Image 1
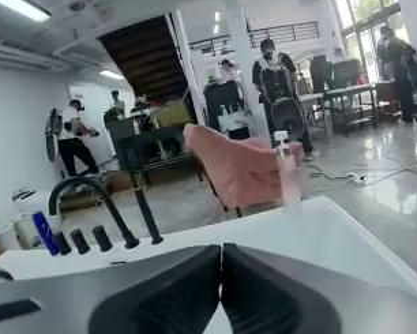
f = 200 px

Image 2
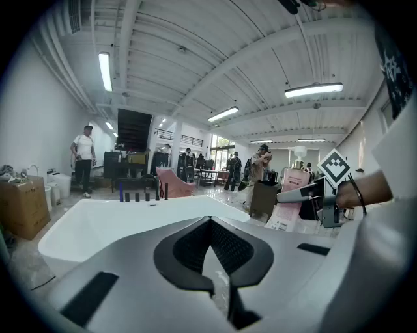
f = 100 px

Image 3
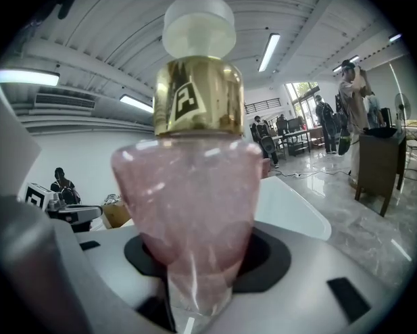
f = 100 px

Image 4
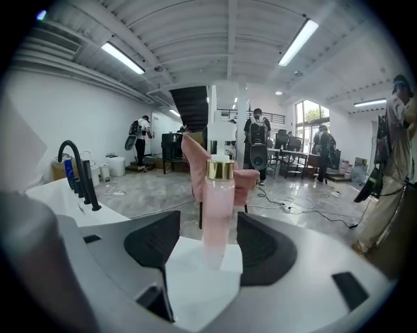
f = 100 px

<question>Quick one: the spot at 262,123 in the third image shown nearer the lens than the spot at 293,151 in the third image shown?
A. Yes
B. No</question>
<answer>A</answer>
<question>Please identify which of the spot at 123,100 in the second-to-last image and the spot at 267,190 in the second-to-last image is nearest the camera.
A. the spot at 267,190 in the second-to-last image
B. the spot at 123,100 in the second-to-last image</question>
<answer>A</answer>
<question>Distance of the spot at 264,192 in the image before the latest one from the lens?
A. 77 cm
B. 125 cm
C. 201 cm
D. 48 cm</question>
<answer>A</answer>
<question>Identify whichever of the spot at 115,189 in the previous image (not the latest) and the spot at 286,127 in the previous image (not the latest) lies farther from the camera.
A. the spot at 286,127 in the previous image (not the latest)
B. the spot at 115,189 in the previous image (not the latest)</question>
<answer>A</answer>
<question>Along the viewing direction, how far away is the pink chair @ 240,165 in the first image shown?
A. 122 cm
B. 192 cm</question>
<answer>A</answer>
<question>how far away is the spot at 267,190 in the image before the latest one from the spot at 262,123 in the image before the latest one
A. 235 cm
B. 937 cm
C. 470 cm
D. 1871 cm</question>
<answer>A</answer>
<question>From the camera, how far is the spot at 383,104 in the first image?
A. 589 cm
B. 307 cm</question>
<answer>B</answer>
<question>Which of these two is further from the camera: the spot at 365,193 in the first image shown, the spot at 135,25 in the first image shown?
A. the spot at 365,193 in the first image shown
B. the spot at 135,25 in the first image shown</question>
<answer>B</answer>
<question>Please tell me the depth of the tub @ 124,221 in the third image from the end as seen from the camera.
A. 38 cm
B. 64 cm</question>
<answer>B</answer>
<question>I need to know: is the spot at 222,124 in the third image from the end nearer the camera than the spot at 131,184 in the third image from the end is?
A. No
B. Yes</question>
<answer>A</answer>
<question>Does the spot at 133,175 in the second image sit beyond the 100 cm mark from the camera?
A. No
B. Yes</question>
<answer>B</answer>
